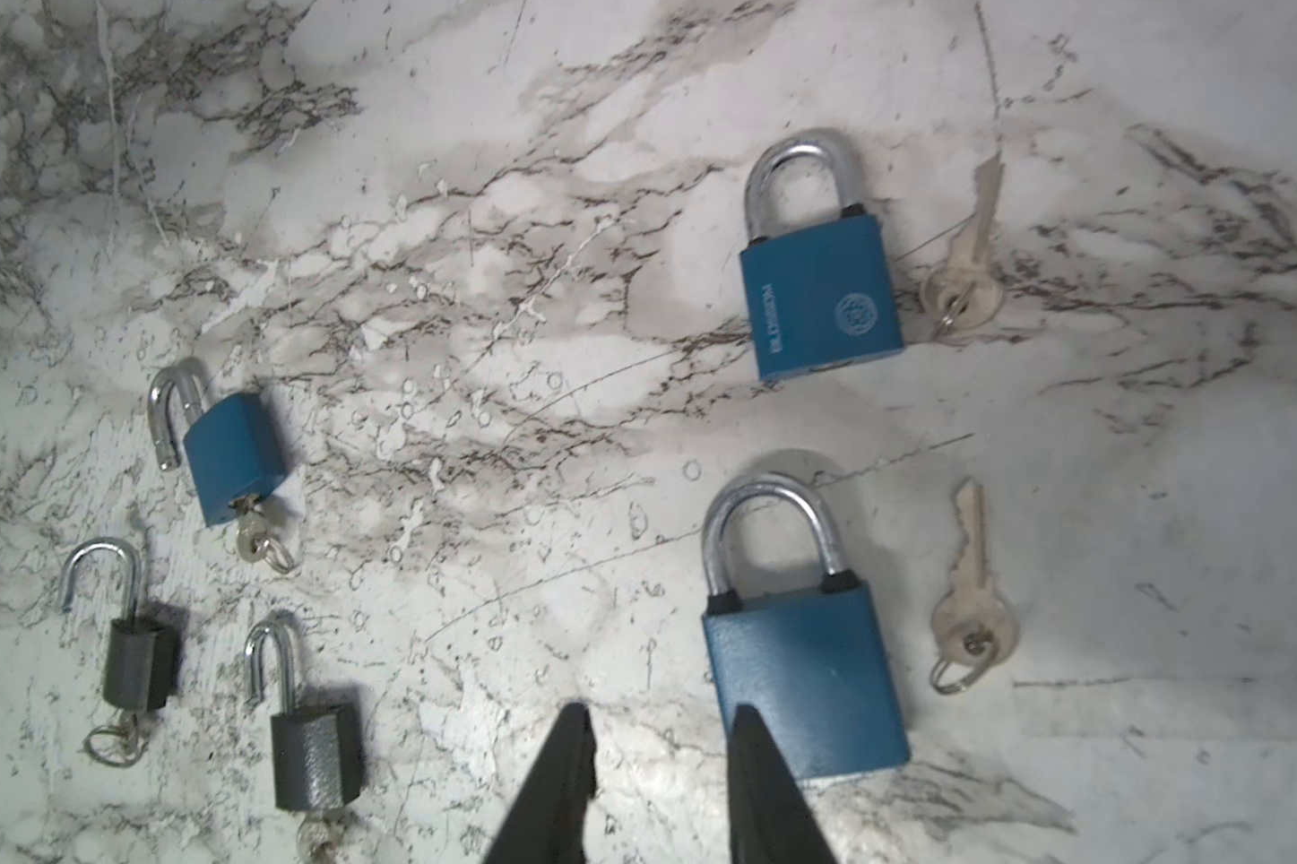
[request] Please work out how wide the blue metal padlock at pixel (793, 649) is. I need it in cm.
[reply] It's about 4.3cm across.
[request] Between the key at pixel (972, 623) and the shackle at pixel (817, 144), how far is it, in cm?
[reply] Best guess: 12.3cm.
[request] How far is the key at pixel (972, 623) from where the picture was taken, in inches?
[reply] Approximately 5.9in.
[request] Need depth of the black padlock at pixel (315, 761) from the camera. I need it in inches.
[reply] It's about 7.9in away.
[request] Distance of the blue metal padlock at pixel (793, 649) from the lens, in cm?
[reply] 15.0cm or so.
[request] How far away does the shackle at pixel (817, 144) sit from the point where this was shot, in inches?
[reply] I'd say 6.5in.
